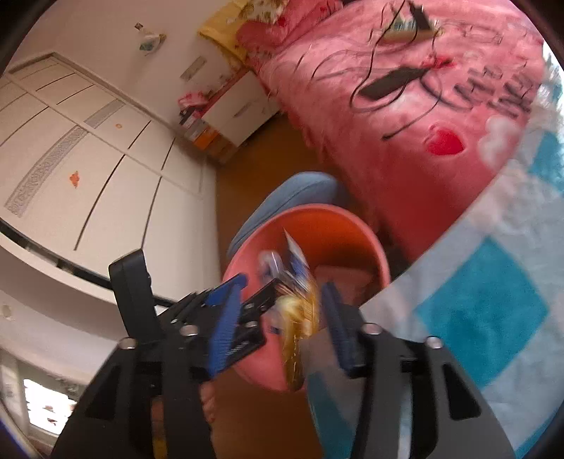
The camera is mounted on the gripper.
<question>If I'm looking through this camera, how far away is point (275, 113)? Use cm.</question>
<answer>149.5</answer>
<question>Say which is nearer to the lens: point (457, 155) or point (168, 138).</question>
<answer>point (457, 155)</answer>
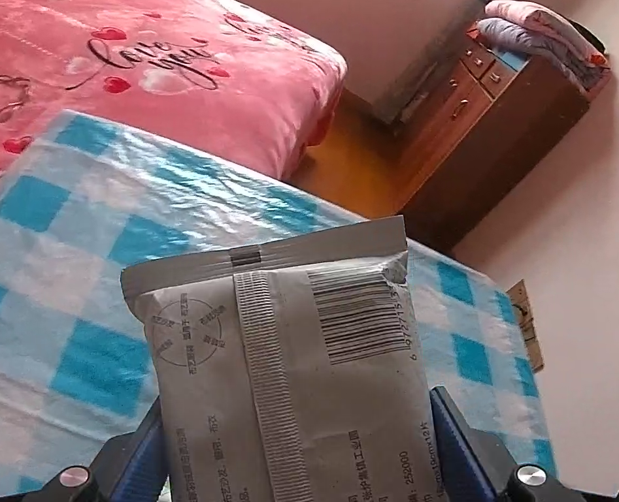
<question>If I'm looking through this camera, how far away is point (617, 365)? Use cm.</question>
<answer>70.3</answer>
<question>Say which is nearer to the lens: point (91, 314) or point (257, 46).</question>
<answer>point (91, 314)</answer>
